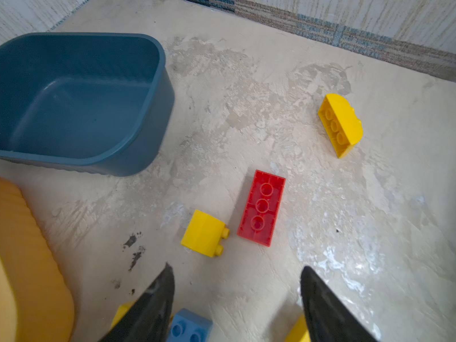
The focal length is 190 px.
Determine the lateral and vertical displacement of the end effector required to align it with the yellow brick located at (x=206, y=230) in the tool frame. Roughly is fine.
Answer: 3 centimeters to the left / 4 centimeters down
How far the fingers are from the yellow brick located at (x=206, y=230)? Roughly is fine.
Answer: approx 9 centimeters
